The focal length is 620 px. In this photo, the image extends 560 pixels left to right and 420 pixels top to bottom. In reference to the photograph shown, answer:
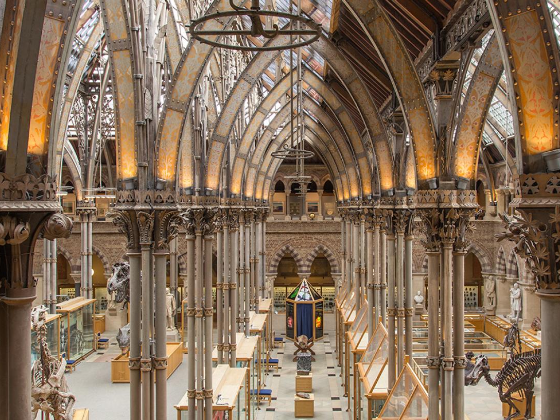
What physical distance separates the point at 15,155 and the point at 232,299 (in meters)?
12.1

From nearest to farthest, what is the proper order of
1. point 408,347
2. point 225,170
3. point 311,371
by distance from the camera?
point 408,347 < point 225,170 < point 311,371

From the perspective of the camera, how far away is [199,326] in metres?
11.2

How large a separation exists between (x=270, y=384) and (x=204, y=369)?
364 inches

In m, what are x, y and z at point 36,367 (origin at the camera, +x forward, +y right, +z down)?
(11.86, -4.55, 2.94)

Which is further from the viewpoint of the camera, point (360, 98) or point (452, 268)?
point (360, 98)

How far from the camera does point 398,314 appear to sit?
12.5 m

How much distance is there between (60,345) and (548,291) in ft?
62.4

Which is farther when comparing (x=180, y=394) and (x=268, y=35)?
(x=180, y=394)

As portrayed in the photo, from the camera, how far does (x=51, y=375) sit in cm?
1157

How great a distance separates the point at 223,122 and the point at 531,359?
333 inches

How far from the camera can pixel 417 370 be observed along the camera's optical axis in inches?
512

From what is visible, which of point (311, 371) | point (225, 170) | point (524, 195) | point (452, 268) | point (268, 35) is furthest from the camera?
point (311, 371)

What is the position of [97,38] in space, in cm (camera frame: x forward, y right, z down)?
(1416, -408, -385)

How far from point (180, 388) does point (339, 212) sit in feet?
46.3

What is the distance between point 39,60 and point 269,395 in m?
14.5

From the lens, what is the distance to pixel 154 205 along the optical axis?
8.15 metres

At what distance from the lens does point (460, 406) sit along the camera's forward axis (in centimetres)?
874

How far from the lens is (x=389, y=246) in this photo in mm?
14168

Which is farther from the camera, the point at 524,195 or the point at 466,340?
the point at 466,340

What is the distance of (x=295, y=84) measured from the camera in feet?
55.2

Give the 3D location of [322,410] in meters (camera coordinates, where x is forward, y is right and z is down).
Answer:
(16.86, 1.15, 5.44)

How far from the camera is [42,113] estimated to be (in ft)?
13.4
